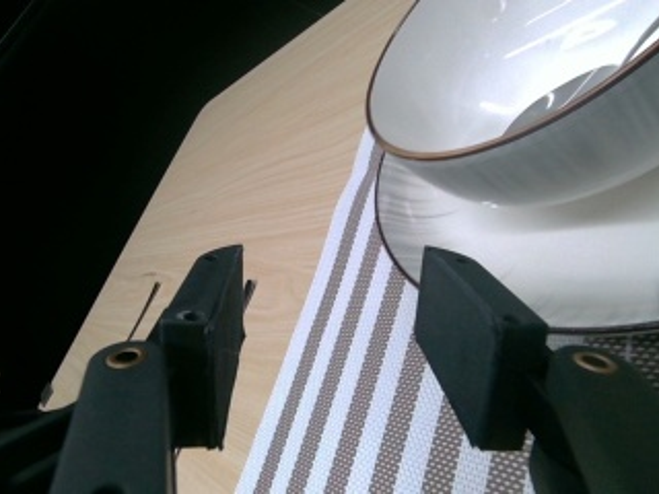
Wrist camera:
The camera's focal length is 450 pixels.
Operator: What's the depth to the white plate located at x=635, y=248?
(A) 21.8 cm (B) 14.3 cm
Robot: B
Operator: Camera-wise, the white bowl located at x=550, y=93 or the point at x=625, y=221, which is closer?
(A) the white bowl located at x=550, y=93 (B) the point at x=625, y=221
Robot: B
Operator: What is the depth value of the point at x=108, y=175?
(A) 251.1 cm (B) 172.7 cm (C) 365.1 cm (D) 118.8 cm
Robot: D
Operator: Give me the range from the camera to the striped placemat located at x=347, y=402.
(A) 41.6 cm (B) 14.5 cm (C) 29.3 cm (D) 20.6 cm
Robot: D
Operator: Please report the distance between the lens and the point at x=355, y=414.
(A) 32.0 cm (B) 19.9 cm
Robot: B
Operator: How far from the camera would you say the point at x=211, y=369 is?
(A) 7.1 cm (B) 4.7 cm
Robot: A
